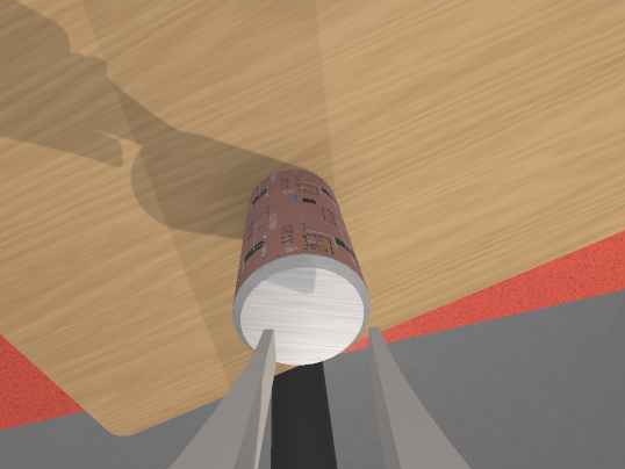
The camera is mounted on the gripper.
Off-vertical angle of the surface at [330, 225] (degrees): 0
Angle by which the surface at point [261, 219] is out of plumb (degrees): 0
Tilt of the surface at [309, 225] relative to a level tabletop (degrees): 90
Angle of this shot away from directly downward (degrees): 29
